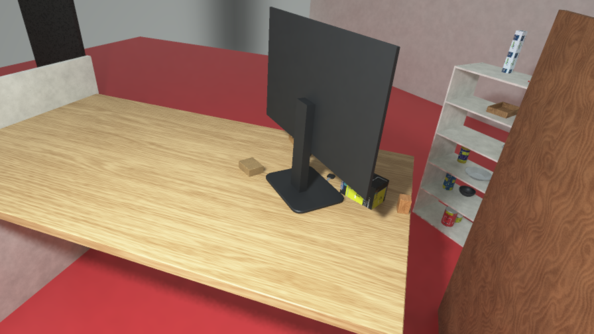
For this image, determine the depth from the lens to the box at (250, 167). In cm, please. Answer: 111.9
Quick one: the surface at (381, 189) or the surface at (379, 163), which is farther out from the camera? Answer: surface at (379, 163)
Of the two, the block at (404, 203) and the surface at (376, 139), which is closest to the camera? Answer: surface at (376, 139)
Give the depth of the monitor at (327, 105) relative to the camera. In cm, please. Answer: 87.4
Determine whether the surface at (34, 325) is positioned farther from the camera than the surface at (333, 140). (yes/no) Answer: yes
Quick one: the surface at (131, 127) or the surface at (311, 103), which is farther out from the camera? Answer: surface at (131, 127)
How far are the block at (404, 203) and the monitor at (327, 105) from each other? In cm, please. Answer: 35.7
